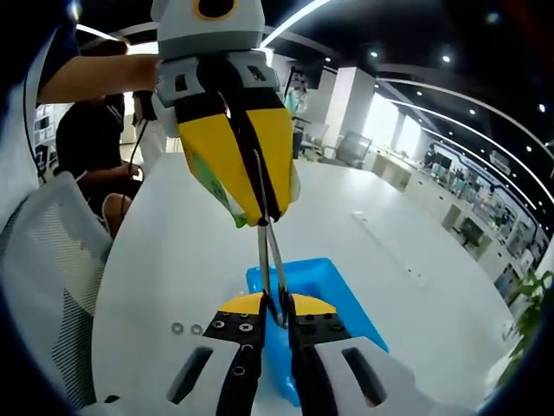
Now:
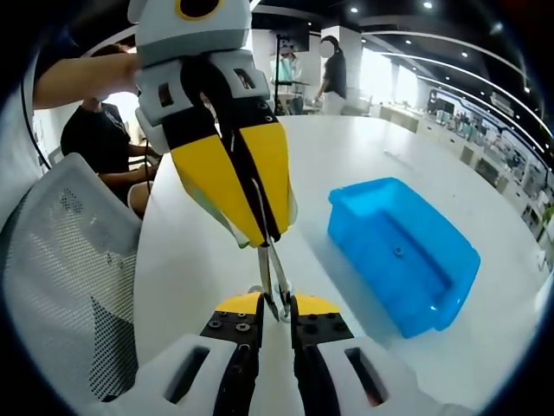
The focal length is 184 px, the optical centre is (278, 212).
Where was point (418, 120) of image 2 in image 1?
[411, 174]
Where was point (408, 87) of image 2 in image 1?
[409, 138]
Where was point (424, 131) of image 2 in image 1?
[415, 185]
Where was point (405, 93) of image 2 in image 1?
[406, 143]
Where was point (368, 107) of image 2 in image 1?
[364, 154]
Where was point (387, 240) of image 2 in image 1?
hidden
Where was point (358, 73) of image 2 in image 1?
[364, 117]
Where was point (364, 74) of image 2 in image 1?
[369, 120]
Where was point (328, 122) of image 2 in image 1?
[310, 171]
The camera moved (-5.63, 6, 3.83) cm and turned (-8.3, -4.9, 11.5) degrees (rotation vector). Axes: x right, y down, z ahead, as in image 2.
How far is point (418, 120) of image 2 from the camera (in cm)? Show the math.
Match in image 1: (411, 174)
Lens distortion: too large to triangulate
Depth ≈ 185.7 cm
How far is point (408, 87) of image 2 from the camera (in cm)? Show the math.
Match in image 1: (409, 138)
Lens distortion: too large to triangulate
Depth ≈ 312.6 cm
